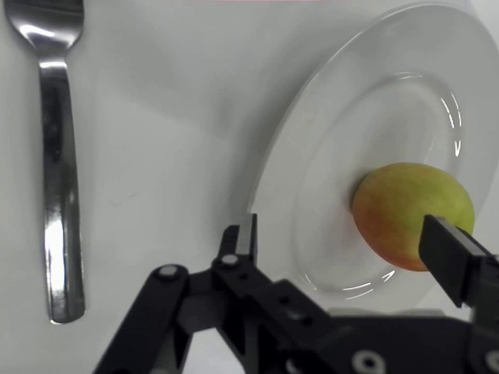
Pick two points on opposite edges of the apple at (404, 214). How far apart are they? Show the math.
Real size: about 6.9 cm
Opposite edges: (369, 246), (450, 175)
Apparent size = sqrt((450 - 369)^2 + (246 - 175)^2) = 108 px
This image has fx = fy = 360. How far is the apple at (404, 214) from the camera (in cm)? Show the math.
Distance = focal length * real size / apparent size = 360 * 6.9 / 108 = 23.0 cm
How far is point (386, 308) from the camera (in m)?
0.34
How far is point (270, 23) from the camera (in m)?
0.18
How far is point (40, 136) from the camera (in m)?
0.15
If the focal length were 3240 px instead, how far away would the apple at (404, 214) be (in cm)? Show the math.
Distance = focal length * real size / apparent size = 3240 * 6.9 / 108 = 207.0 cm
